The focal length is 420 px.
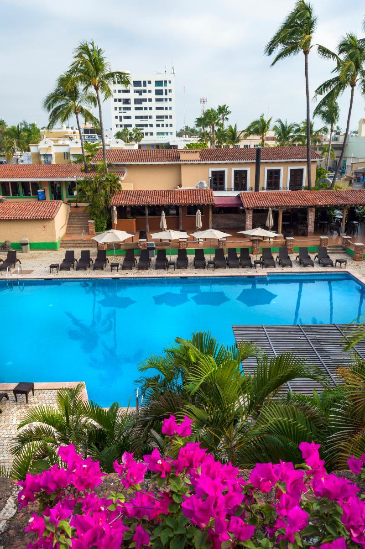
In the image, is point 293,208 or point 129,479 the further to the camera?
point 293,208

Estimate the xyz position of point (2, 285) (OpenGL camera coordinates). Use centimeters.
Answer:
(-869, -53, -2023)

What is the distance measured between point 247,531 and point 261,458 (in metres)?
2.28

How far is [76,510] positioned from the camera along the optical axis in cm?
276

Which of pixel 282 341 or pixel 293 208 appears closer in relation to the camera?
pixel 282 341

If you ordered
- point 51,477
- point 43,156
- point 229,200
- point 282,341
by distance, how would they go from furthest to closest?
point 43,156 > point 229,200 > point 282,341 > point 51,477

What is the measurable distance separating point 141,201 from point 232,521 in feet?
80.1

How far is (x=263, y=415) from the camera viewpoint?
5238 mm

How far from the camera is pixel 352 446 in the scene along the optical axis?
4301mm

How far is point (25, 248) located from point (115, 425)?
837 inches

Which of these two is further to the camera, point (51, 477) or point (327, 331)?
point (327, 331)

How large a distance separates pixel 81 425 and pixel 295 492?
388 cm

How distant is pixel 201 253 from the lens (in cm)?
2191

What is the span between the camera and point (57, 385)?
11.1 m

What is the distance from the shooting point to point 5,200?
25.3 m

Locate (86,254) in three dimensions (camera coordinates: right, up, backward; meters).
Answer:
(-5.05, 1.03, -21.98)

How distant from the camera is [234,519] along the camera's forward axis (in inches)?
92.4

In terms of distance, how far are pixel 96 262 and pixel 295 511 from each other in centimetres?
2011

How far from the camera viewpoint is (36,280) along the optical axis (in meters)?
20.3

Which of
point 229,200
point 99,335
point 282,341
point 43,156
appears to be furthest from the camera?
point 43,156

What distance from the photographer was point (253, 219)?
3045cm

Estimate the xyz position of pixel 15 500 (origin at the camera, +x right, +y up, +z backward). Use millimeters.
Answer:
(-1343, -1814, -3373)

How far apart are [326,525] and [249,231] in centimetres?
2069
